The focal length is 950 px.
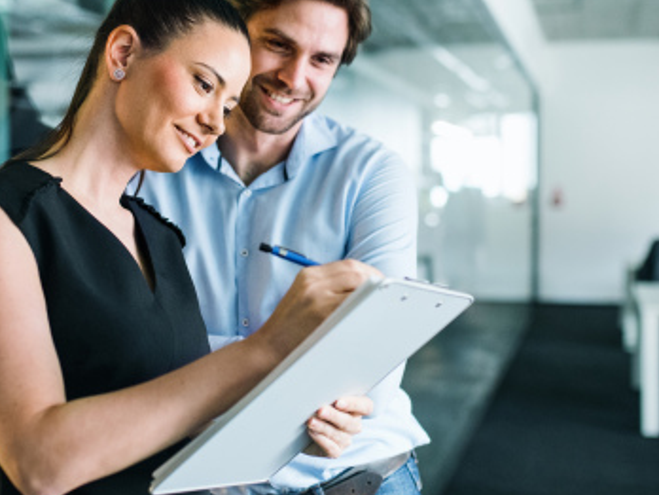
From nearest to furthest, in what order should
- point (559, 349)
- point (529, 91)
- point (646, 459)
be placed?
1. point (646, 459)
2. point (559, 349)
3. point (529, 91)

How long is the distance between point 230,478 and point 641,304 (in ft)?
18.4

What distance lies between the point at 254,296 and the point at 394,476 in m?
0.36

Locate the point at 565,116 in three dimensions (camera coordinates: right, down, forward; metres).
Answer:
(3.31, -1.84, 13.55)

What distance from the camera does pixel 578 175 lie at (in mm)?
13479

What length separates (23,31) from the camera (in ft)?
4.99

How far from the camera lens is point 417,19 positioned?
4880mm

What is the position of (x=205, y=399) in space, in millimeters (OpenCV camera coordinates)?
(-114, 139, 870)

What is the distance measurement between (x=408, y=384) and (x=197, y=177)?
8.58 ft

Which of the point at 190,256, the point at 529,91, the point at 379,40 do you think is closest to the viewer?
the point at 190,256

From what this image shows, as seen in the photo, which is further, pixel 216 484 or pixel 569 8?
pixel 569 8

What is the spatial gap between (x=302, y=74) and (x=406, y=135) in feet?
9.72

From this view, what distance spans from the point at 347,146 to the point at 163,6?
53 centimetres

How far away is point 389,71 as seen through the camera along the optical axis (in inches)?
161

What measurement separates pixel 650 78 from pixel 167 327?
13293mm

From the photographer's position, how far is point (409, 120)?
4.44m

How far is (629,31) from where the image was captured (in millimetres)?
12699

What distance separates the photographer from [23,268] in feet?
2.80

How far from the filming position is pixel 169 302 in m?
1.04

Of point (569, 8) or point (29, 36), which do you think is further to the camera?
point (569, 8)

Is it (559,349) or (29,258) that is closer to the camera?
(29,258)

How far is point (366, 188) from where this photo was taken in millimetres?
1448

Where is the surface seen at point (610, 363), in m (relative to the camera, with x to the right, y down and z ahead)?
(2.55, 1.04, 8.90)
